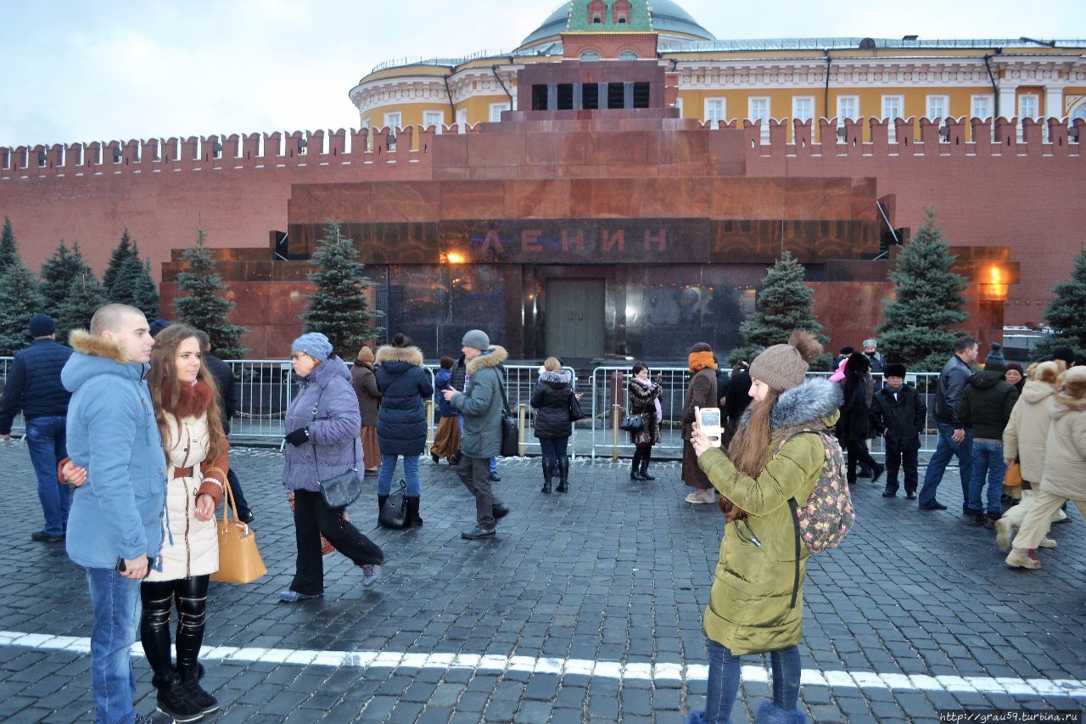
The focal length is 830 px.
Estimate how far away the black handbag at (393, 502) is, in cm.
621.9
